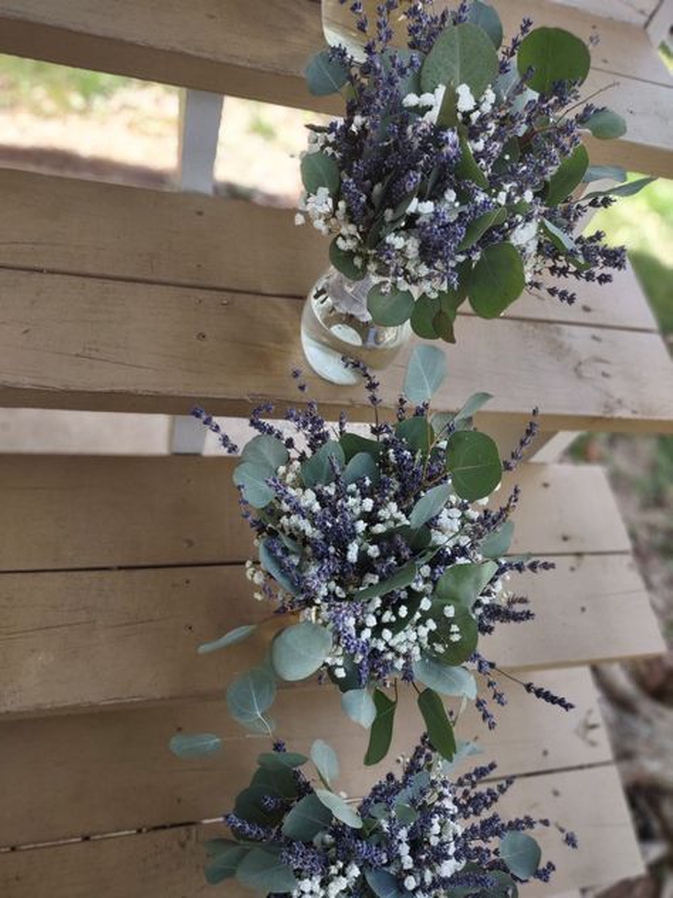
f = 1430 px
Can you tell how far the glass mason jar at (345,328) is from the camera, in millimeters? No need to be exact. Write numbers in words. one thousand fifty millimetres
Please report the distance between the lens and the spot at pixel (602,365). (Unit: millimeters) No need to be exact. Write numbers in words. one thousand two hundred one millimetres
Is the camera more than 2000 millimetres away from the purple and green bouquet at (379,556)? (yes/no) no
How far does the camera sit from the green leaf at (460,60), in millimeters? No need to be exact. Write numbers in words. eight hundred eighty millimetres
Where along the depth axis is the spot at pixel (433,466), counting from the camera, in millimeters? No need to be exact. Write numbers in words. nine hundred forty-two millimetres
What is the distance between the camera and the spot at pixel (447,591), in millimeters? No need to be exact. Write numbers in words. nine hundred two millimetres
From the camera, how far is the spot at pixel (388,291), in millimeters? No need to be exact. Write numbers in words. nine hundred thirty-seven millimetres
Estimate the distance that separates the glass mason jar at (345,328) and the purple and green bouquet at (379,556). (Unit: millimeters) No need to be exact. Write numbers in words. two hundred fourteen millimetres
